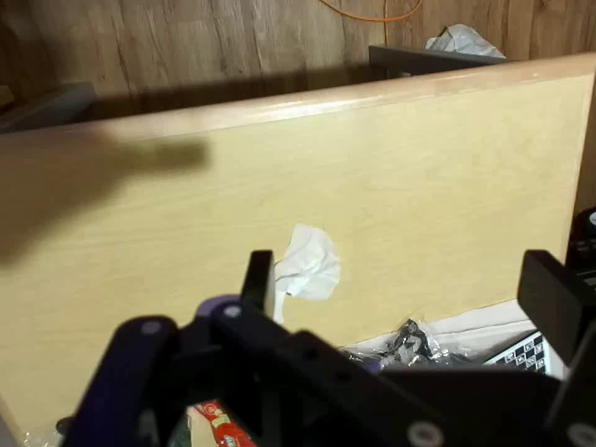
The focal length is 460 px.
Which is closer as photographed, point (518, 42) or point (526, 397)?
point (526, 397)

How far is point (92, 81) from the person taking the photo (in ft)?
4.102

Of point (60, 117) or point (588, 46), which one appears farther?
point (588, 46)

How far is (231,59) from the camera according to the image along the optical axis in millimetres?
1307

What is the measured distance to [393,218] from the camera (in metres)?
0.661

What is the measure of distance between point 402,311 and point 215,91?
89.6 centimetres

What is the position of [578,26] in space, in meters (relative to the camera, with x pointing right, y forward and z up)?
(0.953, 1.514, 0.669)

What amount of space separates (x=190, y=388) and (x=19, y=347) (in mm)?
620

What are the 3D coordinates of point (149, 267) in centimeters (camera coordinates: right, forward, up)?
(-19.6, 60.9, -5.8)

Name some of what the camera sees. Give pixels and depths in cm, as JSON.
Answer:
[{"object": "floor", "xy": [189, 38], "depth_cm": 126.3}]

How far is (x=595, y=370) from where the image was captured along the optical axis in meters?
0.084

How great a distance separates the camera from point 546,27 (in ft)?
4.896

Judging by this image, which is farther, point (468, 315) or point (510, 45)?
point (510, 45)

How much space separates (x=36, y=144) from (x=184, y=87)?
0.829m

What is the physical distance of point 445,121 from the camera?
61.7cm

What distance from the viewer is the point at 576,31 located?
4.987 feet

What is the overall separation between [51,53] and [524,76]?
3.732ft

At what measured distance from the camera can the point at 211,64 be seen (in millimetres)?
1301
